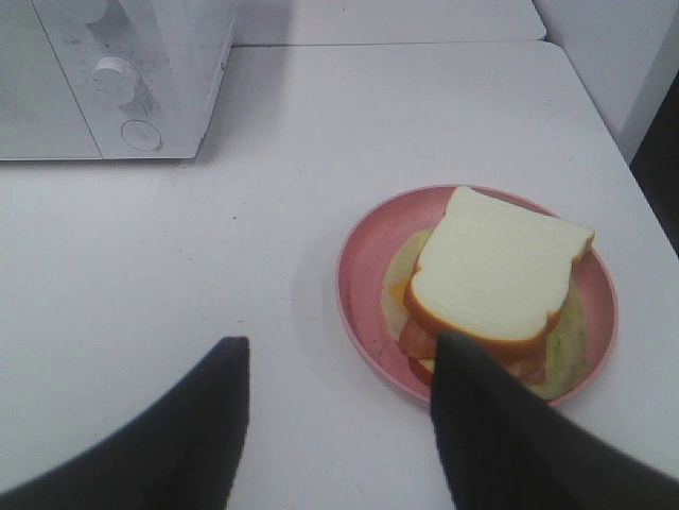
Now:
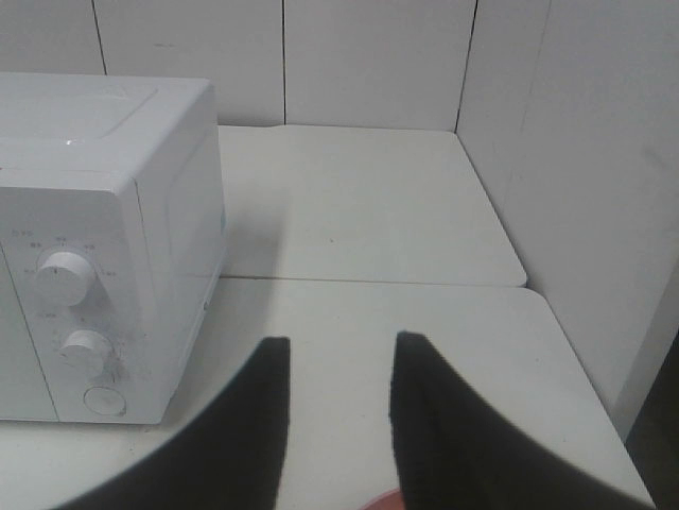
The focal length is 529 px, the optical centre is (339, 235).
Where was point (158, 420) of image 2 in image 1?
[193, 154]
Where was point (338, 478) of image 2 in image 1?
[359, 196]
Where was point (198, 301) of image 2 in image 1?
[215, 56]
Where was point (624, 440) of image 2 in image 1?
[630, 162]
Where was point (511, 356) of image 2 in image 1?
[524, 99]
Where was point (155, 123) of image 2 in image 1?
out of view
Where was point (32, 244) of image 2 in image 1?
out of view
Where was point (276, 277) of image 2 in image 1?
[289, 45]
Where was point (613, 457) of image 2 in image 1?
[614, 172]
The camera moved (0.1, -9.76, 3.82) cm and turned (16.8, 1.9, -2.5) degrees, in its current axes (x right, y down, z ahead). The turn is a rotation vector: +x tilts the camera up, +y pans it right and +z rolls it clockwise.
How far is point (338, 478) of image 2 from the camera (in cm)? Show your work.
In image 1: (359, 196)
Lens distortion: small
Without the rotation = (359, 196) rotated by (-16.8, -1.9, 2.5) degrees = (340, 354)
Disparity in y = 354 - 478 = -124 px
Pixels from centre = 354 - 235 = 119 px
Depth = (focal length * move down - pixels from centre * move ahead) / disparity = (529 * (-9.76) - 119 * 3.82) / (-124) = (-5163.04 - 454.58) / (-124) = -5617.62 / (-124) = 45.3 cm
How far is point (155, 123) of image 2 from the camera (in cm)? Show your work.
In image 1: out of view, so can't triangulate
Depth by eye ~ 47.7 cm
